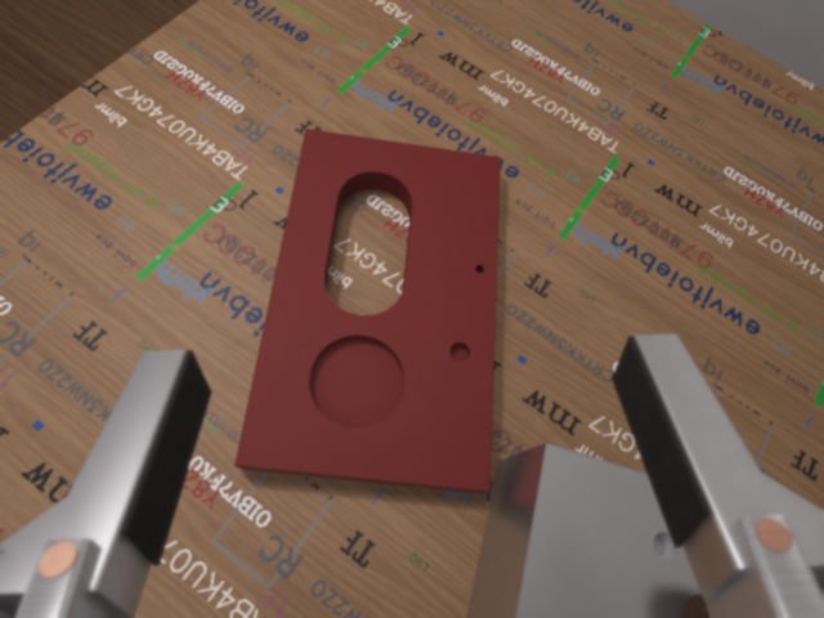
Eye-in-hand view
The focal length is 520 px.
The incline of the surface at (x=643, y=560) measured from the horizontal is 0°.
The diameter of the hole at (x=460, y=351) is 10 millimeters.
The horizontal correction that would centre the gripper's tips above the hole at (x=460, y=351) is 62 millimeters.
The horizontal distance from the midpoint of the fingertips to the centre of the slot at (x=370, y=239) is 109 millimeters.
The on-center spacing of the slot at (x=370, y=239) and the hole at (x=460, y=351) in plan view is 77 millimeters.
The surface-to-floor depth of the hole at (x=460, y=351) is 5 millimeters.
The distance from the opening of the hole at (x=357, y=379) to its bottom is 6 millimeters.
